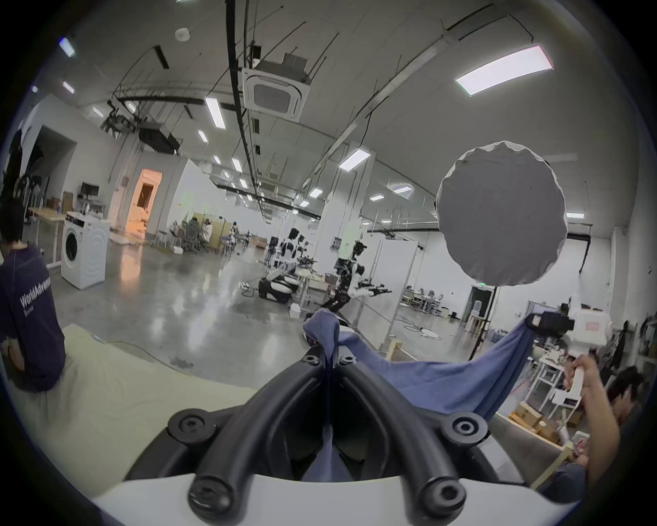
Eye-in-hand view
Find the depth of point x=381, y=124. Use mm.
4452 millimeters.
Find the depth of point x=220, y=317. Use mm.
2442 millimeters.
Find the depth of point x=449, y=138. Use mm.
3755 millimeters.
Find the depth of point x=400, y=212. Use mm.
8344 millimeters.
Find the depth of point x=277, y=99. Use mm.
2193 millimeters.
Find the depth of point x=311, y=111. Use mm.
4626 millimeters.
